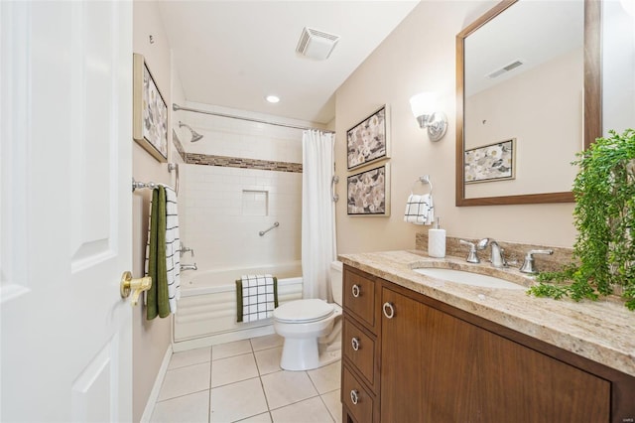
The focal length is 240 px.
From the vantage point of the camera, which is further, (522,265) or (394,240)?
(394,240)

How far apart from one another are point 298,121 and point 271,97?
64cm

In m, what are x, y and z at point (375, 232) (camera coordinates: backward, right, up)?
(-1.92, 0.46, -0.17)

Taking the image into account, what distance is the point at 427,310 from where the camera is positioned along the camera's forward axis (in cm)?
76

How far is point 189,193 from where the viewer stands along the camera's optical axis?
2756mm

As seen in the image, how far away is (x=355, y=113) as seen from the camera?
84.8 inches

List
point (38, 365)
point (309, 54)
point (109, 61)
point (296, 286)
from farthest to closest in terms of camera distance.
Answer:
point (296, 286)
point (309, 54)
point (109, 61)
point (38, 365)

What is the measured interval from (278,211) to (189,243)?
3.55 ft

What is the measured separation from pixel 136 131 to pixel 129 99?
20.4 inches

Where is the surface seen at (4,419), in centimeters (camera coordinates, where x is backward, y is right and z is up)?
(-27, -35, -23)

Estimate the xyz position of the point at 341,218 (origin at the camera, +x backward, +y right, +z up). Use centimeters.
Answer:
(-244, 24, -7)

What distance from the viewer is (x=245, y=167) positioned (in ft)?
9.82

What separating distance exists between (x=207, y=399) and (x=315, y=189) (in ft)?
5.88

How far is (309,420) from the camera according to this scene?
132cm

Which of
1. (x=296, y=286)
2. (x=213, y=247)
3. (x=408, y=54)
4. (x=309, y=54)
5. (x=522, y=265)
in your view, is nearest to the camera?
(x=522, y=265)

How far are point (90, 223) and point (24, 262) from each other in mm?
194

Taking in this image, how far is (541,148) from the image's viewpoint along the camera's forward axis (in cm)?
94

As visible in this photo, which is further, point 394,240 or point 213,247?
point 213,247

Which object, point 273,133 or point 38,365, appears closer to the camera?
point 38,365

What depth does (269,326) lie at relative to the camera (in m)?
2.29

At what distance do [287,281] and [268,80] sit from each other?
6.22 ft

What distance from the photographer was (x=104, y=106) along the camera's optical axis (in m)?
0.53

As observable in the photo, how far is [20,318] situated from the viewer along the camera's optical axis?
294 millimetres
